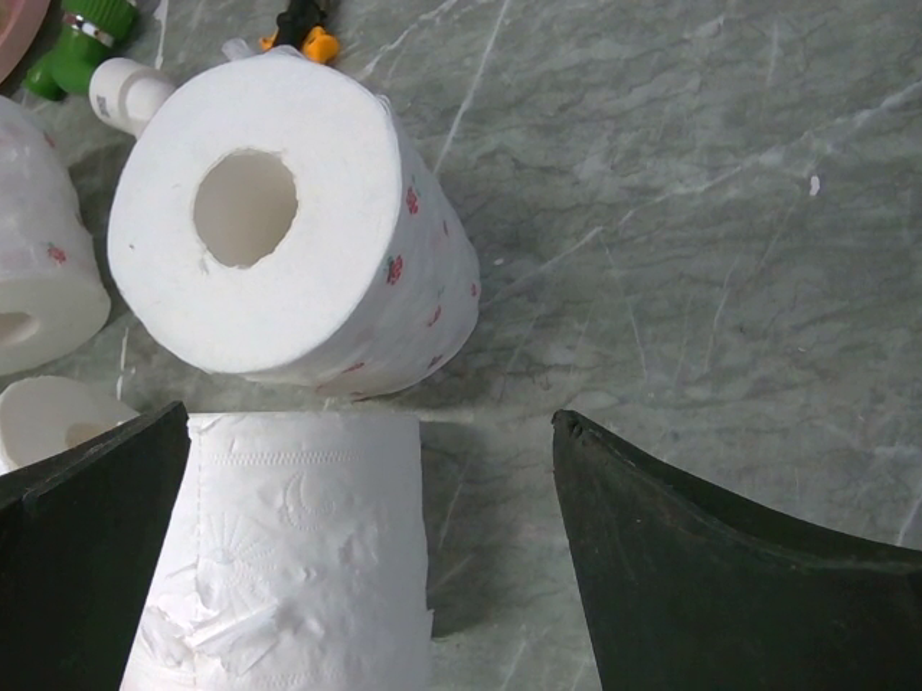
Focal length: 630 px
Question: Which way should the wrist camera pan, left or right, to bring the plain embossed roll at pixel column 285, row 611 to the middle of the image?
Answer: left

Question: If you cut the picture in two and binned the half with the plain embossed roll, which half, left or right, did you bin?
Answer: left

